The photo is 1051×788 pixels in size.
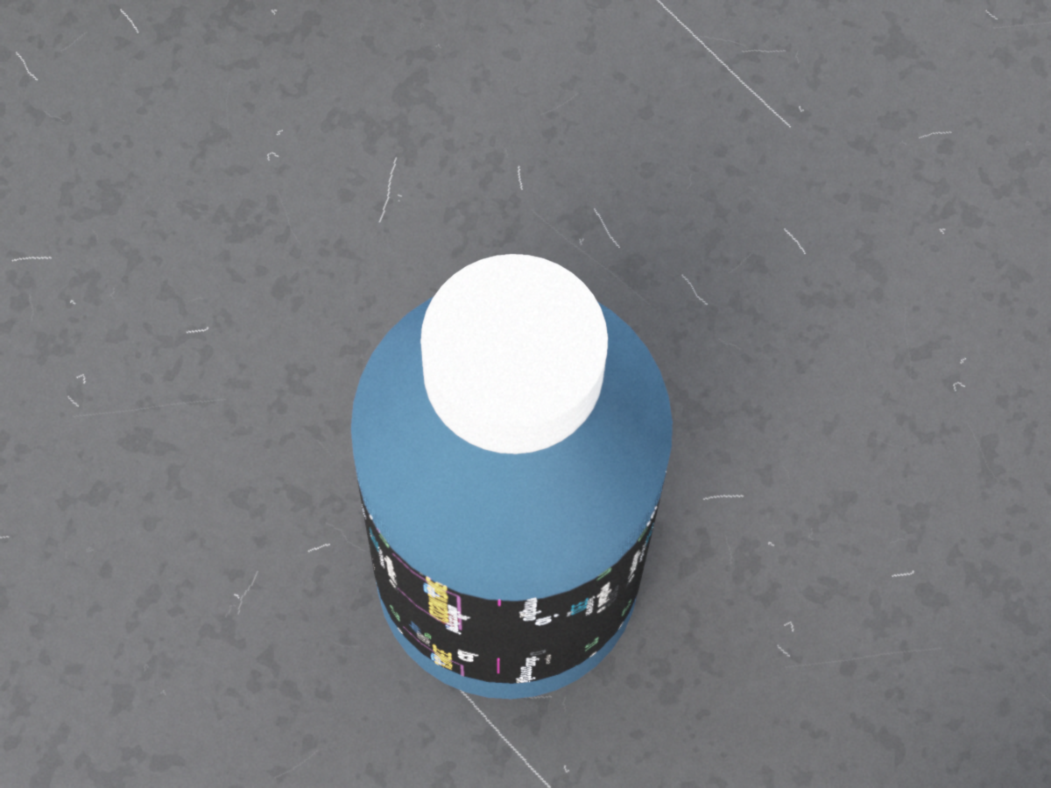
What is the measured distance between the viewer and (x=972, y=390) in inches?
19.81

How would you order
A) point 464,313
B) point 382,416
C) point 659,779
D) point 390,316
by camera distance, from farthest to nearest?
point 390,316 → point 659,779 → point 382,416 → point 464,313

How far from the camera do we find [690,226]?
516 mm

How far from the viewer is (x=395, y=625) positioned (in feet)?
1.536

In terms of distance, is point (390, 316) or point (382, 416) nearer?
point (382, 416)

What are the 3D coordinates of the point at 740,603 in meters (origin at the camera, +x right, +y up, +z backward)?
(0.047, -0.046, -0.485)

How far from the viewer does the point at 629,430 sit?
38.4 centimetres

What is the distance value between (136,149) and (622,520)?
18.8 centimetres

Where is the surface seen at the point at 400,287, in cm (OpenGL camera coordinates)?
(-2.9, 2.4, -51.0)

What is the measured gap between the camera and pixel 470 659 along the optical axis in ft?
1.468

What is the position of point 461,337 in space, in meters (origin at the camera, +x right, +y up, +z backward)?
(-0.010, 0.009, -0.359)

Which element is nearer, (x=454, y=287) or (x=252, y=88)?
(x=454, y=287)

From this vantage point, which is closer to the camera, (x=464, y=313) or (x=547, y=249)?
(x=464, y=313)

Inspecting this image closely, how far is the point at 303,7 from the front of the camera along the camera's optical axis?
0.535 metres

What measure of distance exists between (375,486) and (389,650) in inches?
3.83

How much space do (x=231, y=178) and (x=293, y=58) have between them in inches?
1.36

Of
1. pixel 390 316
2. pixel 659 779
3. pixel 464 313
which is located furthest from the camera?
pixel 390 316

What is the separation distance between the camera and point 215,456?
1.624ft

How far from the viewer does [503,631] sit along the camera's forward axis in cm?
42.2

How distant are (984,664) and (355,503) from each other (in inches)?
5.59

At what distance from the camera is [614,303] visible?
0.509 m

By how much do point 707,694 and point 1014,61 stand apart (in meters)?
0.173
